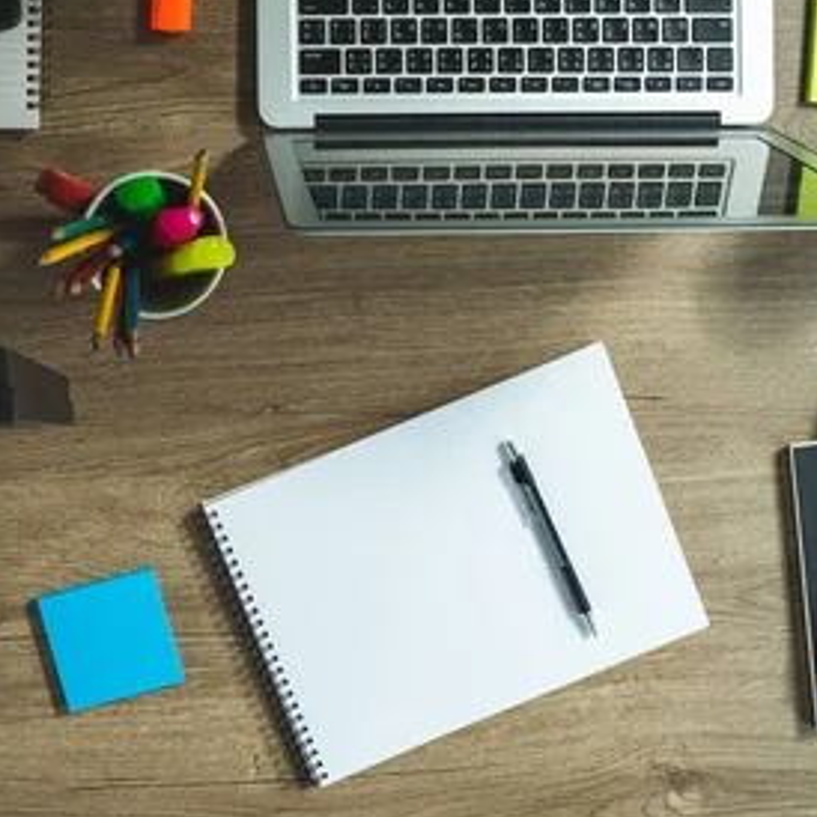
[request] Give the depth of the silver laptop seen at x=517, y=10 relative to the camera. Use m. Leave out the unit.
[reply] 1.25
